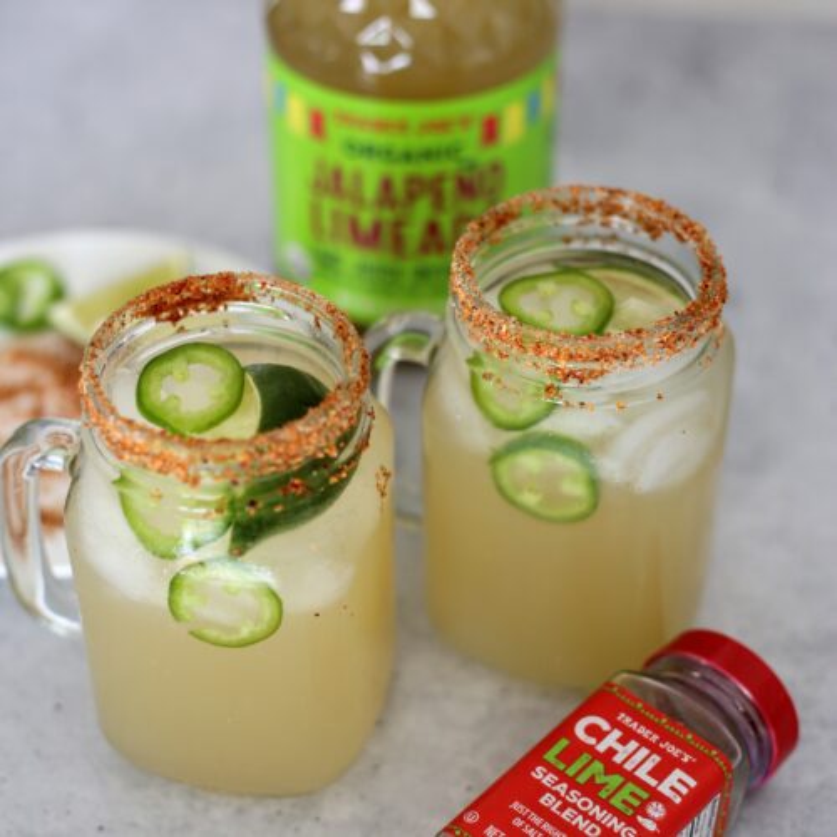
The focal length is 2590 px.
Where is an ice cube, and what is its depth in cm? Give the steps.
Position in the image: (662, 442)
Edge pixels: (610, 479), (710, 409)
Size in the image = √((710 − 610)² + (479 − 409)²) = 122 px
True size ≈ 3.1 cm
Depth = focal length × true size / size in the image = 2590 × 3.1 / 122 = 65.8 cm
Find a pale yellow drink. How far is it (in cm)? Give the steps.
Position in the image: (236, 541)
Edge pixels: (226, 275), (241, 792)
Size in the image = √((241 − 226)² + (792 − 275)²) = 517 px
True size ≈ 12.8 cm
Depth = focal length × true size / size in the image = 2590 × 12.8 / 517 = 64.1 cm
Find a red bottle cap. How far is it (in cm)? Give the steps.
Position in the image: (745, 682)
Edge pixels: (692, 631), (797, 740)
Size in the image = √((797 − 692)² + (740 − 631)²) = 151 px
True size ≈ 3.9 cm
Depth = focal length × true size / size in the image = 2590 × 3.9 / 151 = 66.9 cm
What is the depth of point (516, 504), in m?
0.671
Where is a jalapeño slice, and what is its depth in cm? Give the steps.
Position in the image: (559, 302)
Edge pixels: (499, 295), (611, 307)
Size in the image = √((611 − 499)² + (307 − 295)²) = 113 px
True size ≈ 2.9 cm
Depth = focal length × true size / size in the image = 2590 × 2.9 / 113 = 66.5 cm
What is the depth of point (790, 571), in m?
0.751
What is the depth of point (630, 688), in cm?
66.2
